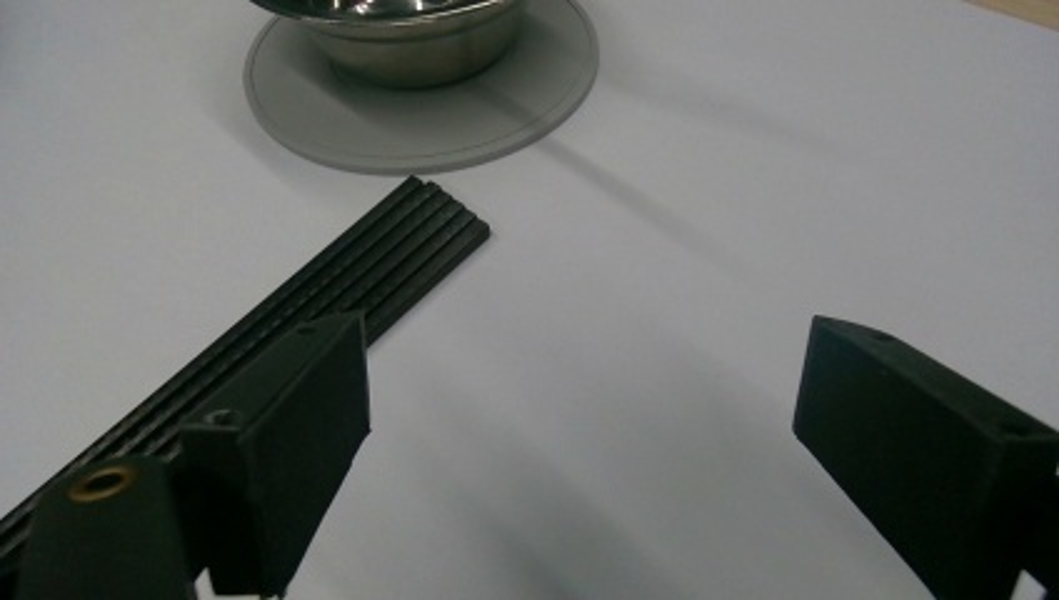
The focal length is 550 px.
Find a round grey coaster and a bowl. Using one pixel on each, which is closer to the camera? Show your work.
Round grey coaster: at (365, 128), depth ≈ 21.8 cm
Bowl: at (395, 43), depth ≈ 19.8 cm
Compare the depths: 19.8 < 21.8
Closer: bowl
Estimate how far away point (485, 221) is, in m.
0.197
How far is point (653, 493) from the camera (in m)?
0.144
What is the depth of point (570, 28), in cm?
25.5
